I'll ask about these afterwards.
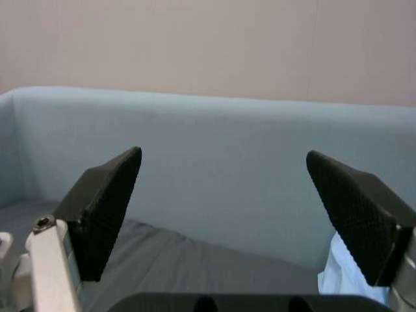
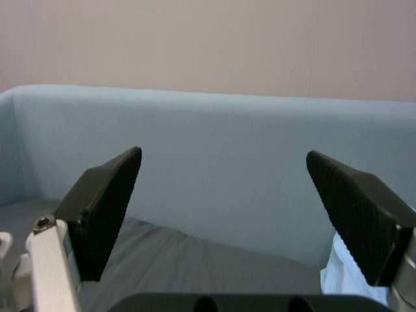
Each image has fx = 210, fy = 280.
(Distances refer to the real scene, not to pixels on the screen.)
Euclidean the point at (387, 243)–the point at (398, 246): 0.3 cm.
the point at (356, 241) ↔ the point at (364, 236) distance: 0.5 cm.
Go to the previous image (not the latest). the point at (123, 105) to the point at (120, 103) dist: 0.7 cm.
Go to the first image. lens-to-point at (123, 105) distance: 43.9 cm.
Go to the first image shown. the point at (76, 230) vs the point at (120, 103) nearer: The point at (76, 230).
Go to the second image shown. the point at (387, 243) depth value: 7.5 cm.
